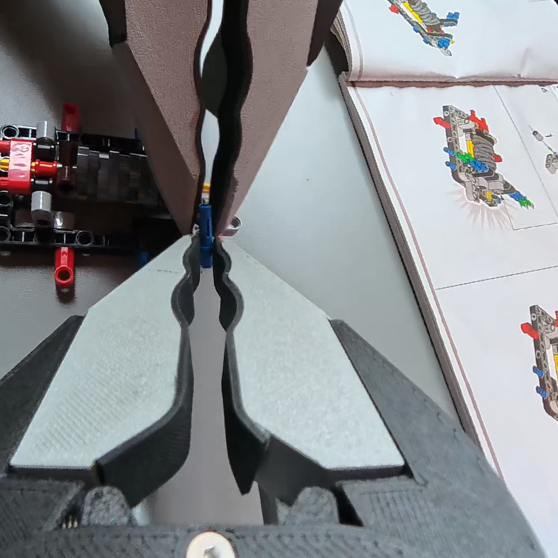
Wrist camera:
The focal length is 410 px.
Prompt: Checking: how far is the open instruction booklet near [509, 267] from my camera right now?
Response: 254 millimetres

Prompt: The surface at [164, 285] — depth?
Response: 103 millimetres

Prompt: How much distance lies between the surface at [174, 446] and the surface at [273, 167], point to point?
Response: 175 millimetres

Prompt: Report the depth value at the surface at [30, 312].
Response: 150 millimetres

